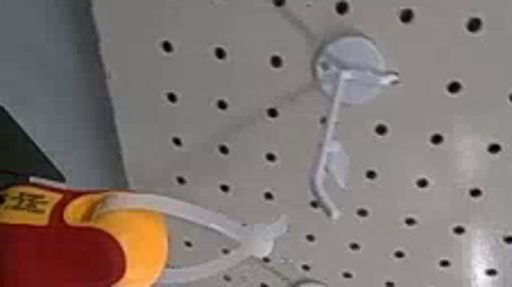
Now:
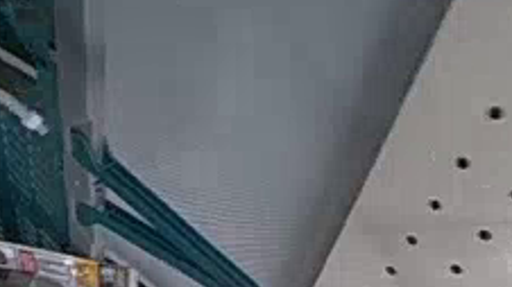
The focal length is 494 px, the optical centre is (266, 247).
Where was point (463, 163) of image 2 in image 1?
[172, 97]
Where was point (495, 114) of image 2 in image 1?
[167, 47]
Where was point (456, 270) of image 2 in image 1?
[226, 189]
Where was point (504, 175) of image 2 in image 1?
[203, 92]
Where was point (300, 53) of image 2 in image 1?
[24, 61]
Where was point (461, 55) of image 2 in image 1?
[115, 10]
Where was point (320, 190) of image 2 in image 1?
[110, 174]
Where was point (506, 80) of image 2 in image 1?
[156, 16]
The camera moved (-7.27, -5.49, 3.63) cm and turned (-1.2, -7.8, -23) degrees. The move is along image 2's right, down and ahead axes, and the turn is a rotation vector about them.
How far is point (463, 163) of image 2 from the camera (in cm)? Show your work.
Match in image 1: (172, 97)
Lens distortion: small
Without the rotation = (172, 97) rotated by (1.2, 7.8, 23) degrees = (306, 76)
Shift in x = 306 − 463 = -157 px
Pixels from centre = 306 − 266 = 40 px
Depth = (focal length × move right − pixels from centre × move ahead) ÷ shift = (494 × (-7.27) − 40 × 3.63) ÷ (-157) = (-3591.38 − 145.2) ÷ (-157) = -3736.58 ÷ (-157) = 23.8 cm
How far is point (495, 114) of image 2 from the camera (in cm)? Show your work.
Match in image 1: (167, 47)
Lens distortion: small
Without the rotation = (167, 47) rotated by (1.2, 7.8, 23) degrees = (321, 27)
Shift in x = 321 − 495 = -174 px
Pixels from centre = 321 − 266 = 55 px
Depth = (focal length × move right − pixels from centre × move ahead) ÷ shift = (494 × (-7.27) − 55 × 3.63) ÷ (-174) = (-3591.38 − 199.65) ÷ (-174) = -3791.03 ÷ (-174) = 21.8 cm
